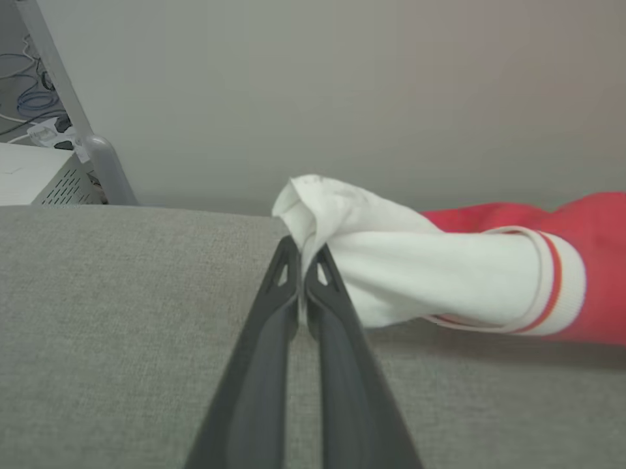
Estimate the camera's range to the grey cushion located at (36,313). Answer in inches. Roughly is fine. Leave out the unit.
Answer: 6
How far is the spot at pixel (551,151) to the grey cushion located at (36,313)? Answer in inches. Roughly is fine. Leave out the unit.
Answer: 19
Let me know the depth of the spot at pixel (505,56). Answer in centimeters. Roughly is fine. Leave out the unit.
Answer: 29
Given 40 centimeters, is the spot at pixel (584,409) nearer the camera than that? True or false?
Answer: True
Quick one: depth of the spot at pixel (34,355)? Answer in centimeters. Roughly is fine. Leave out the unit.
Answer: 14
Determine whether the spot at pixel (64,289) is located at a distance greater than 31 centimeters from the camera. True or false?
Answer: False
